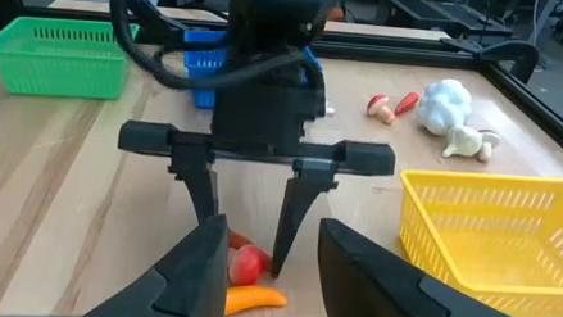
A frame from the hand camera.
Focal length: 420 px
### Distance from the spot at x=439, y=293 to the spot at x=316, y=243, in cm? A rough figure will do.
Approximately 27 centimeters.

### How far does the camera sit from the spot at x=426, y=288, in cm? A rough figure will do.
About 7 centimeters.

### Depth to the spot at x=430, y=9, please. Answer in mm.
2234 millimeters or so.

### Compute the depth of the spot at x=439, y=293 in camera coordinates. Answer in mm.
70 millimeters or so.

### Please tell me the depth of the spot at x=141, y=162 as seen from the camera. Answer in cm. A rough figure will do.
Approximately 38 centimeters.

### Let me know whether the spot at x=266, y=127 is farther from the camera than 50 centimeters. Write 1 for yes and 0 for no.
0

